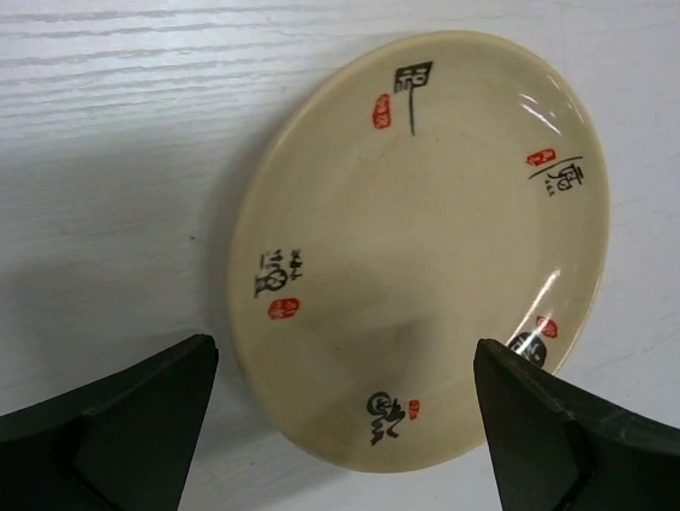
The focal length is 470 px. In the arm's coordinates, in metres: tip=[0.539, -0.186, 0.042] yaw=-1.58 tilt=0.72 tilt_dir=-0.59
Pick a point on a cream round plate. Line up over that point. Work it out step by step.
Cream round plate: pixel (425, 211)
Going straight down, the gripper lands at: (321, 325)
Gap right in the image: about 0.042 m
Gap up in the image: about 0.038 m
Image right, in the arm's axes = (cos(yaw), sin(yaw)) = (cos(-1.58), sin(-1.58)) = (-0.009, -1.000)
Image up, in the arm's axes = (-sin(yaw), cos(yaw)) = (1.000, -0.009)
Move = gap right * image right + gap up * image up = 0.042 * (-0.009, -1.000) + 0.038 * (1.000, -0.009) = (0.038, -0.042) m
New position = tip + move = (0.539, -0.186) + (0.038, -0.042) = (0.577, -0.228) m
Distance to move = sqrt(0.038^2 + (-0.042)^2) = 0.057 m
Already lined up (within 0.02 m)? 0.057 >= 0.02, so no
